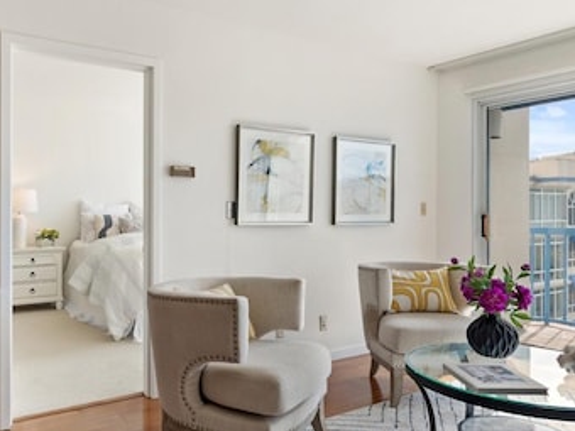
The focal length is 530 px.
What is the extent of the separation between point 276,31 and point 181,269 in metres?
1.78

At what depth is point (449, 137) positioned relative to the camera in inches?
185

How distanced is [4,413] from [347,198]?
2.67 meters

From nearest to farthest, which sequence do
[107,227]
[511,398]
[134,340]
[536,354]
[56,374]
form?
[511,398] < [536,354] < [56,374] < [134,340] < [107,227]

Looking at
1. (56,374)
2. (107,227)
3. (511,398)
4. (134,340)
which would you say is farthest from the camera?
(107,227)

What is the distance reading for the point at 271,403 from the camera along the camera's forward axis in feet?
6.68

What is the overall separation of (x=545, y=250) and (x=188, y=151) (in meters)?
2.84

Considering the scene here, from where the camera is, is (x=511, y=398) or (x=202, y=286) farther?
(x=202, y=286)

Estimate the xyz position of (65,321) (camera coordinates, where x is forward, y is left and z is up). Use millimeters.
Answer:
(5234, 2209, -1058)

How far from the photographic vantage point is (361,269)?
11.4 feet

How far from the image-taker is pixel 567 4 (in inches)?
131

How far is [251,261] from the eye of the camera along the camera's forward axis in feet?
11.9

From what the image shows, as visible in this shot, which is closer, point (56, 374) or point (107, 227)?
point (56, 374)

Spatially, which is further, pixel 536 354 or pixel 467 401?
pixel 536 354

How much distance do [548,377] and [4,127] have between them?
9.20 feet

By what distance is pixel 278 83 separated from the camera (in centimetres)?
379

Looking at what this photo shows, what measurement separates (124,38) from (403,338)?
7.81ft

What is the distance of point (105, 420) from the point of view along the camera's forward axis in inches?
113

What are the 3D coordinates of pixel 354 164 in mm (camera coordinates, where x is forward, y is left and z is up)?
(4198, -518, 394)

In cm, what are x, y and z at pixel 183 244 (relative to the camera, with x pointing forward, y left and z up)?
(333, 65, -18)

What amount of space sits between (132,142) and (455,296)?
4.89 meters

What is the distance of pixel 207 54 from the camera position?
136 inches

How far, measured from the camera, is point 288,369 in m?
2.19
